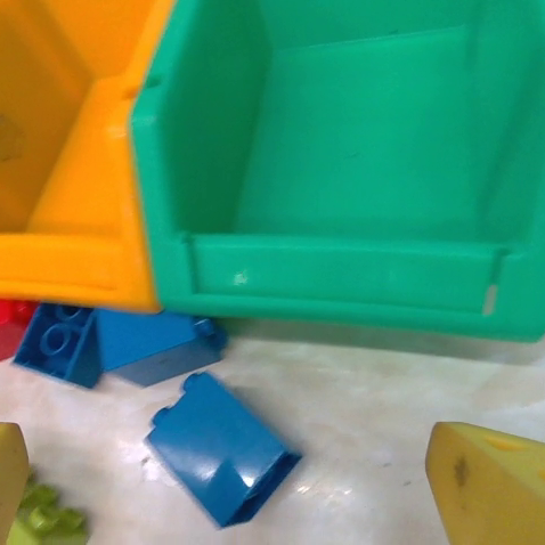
1. The blue lego at pixel (216,447) and the yellow-orange container at pixel (2,160): which is further from the camera?
the yellow-orange container
2. wondering how long the blue lego at pixel (216,447) is
Give it in inches. No need to be exact. Don't use digits.
two inches
3. How far from the camera would you say the small blue brick at pixel (147,350) is? Give it in inches. No need to be exact. Don't use digits.
seven inches
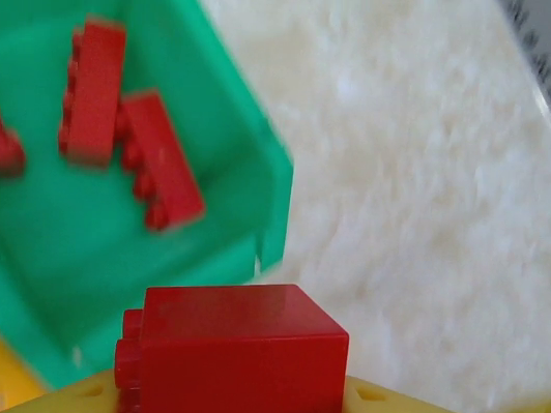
4. The small red studded plastic brick at pixel (86,135) and the red lego at pixel (236,369): which is further from the camera?
the small red studded plastic brick
5. How far from the camera would you say the green container at pixel (52,248) is? Give it in inches. No need to be exact. Don't use digits.
eight inches
